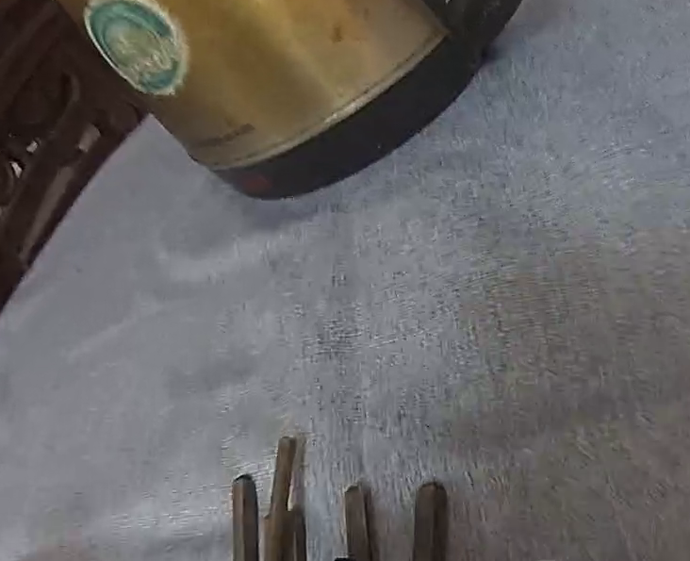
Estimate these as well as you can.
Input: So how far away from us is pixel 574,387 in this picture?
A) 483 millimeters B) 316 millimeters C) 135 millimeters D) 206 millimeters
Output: C
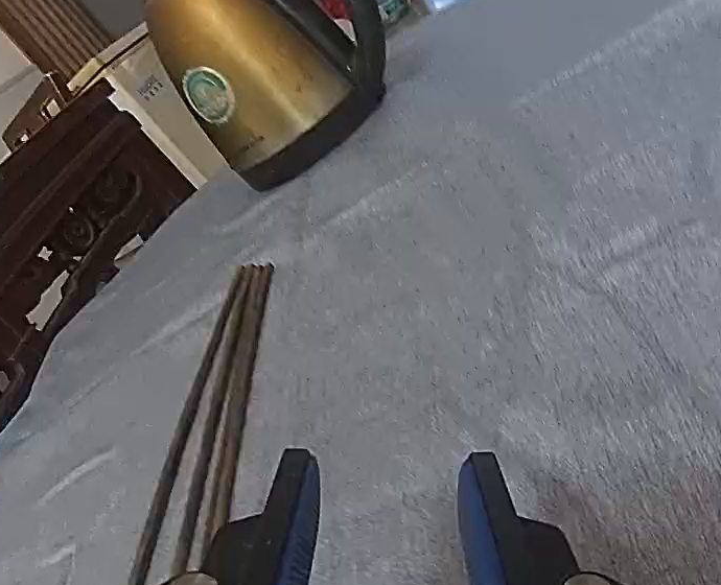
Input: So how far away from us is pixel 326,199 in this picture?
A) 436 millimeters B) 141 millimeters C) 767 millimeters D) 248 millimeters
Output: A
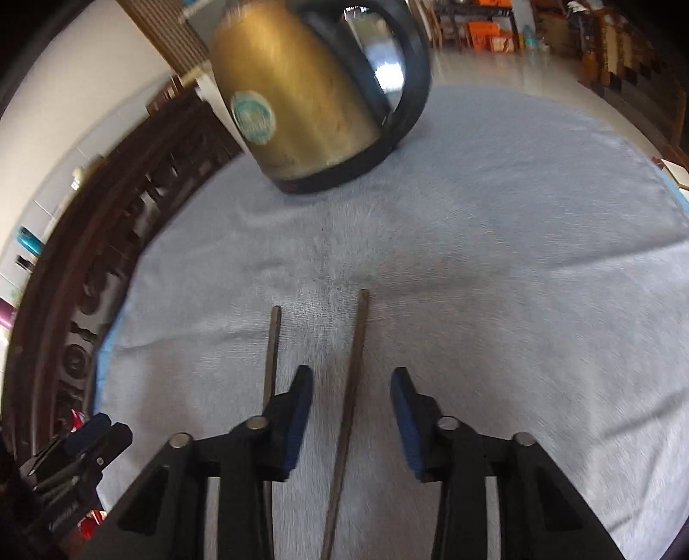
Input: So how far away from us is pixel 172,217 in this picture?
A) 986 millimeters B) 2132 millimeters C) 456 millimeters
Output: C
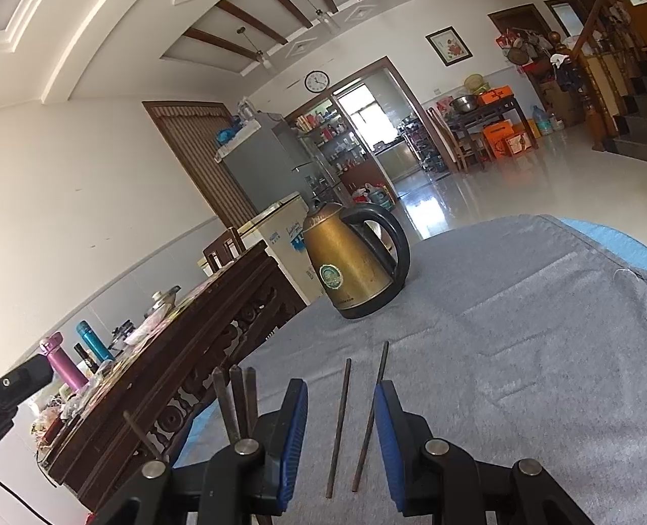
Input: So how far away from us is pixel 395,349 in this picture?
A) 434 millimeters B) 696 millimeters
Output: A
